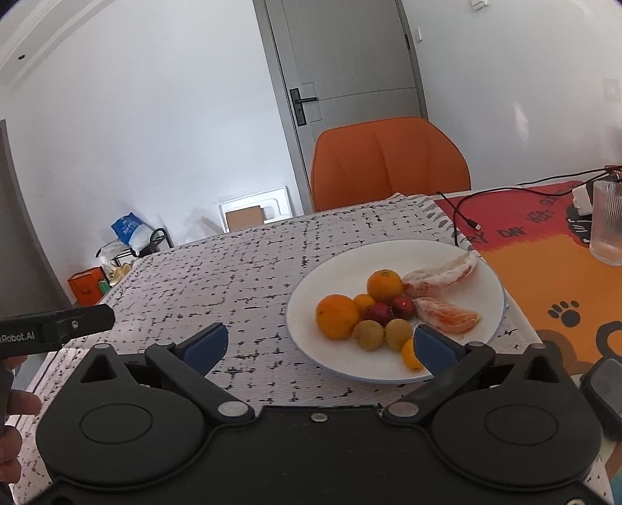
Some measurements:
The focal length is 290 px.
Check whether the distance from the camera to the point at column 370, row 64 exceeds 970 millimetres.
Yes
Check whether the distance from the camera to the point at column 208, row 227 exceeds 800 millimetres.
Yes
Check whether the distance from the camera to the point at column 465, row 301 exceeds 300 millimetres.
No
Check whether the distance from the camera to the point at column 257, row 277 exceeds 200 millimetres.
Yes
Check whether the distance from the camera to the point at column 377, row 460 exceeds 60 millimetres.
No
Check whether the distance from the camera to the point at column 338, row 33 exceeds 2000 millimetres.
No
